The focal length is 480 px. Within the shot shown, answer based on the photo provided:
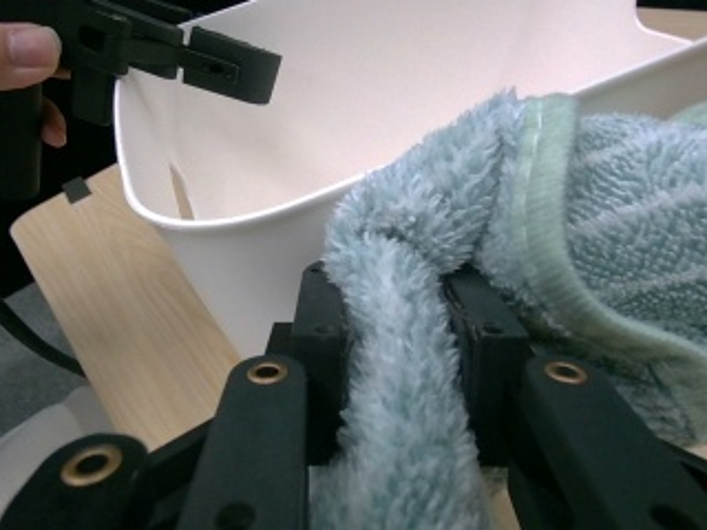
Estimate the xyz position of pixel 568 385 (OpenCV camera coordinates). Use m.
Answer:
(0.029, 0.016, 0.065)

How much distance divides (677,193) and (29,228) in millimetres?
473

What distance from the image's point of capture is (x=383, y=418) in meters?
0.070

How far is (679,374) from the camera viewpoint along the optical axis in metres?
0.081

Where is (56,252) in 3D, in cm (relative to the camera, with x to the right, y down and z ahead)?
(-23.6, -1.0, 37.4)

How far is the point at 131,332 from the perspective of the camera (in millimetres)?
293

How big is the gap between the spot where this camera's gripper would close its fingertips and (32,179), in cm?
21.3

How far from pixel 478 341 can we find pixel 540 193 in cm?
2.8

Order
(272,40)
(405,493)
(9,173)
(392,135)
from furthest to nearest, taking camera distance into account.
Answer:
(392,135) → (272,40) → (9,173) → (405,493)

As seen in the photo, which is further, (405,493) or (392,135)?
(392,135)

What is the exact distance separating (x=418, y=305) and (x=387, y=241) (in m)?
0.013

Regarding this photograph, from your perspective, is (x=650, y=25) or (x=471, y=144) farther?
(x=650, y=25)

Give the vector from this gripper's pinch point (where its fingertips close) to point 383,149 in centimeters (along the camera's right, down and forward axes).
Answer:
(1.5, -8.9, 23.1)

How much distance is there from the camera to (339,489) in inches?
2.65

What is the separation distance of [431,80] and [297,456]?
321 mm

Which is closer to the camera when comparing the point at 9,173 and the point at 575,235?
the point at 575,235

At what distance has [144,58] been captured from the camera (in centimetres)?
18.2

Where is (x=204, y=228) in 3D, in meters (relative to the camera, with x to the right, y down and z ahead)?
(-0.030, -0.007, 0.094)

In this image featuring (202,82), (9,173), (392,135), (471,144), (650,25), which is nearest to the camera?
(471,144)

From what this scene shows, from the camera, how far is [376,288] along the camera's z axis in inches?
3.19

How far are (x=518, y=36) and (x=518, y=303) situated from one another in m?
0.291

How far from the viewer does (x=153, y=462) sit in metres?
0.061

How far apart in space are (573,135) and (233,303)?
81 millimetres

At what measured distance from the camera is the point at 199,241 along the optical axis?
0.319 ft

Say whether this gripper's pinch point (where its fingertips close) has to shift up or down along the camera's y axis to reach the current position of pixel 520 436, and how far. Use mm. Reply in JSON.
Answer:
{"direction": "down", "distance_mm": 18}

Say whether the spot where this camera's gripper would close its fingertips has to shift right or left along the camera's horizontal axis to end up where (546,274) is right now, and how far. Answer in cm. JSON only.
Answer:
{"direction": "right", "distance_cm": 2.6}

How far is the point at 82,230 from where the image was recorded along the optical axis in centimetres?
39.1
